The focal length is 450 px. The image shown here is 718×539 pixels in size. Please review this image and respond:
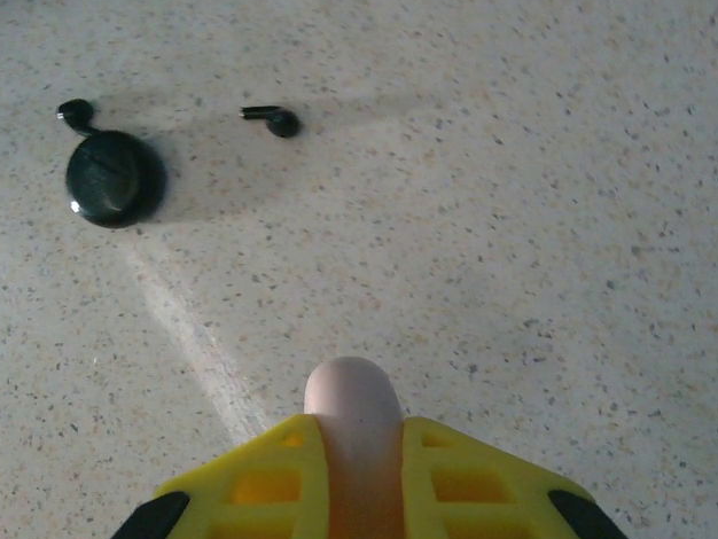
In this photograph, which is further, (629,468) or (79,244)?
(79,244)

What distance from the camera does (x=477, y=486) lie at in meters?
0.071

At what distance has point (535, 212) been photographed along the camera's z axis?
19.5cm

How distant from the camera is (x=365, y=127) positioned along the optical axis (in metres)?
0.213

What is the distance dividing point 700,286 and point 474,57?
13.7 cm

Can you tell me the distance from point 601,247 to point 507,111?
0.236 ft

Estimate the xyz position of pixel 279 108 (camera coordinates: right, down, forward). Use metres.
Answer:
(-0.039, -0.078, 0.219)

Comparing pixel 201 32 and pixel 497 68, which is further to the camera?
pixel 201 32

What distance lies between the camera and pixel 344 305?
0.691 feet

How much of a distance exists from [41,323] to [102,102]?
0.414 ft

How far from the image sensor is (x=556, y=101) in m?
0.196

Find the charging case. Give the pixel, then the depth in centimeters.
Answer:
[115,180], 21.7 centimeters

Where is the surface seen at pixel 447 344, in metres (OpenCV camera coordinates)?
(0.040, 0.034, 0.200)

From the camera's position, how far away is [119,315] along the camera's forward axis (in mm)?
235

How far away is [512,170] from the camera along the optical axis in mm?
198

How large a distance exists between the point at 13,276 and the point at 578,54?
312 mm

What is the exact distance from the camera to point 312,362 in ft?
0.696
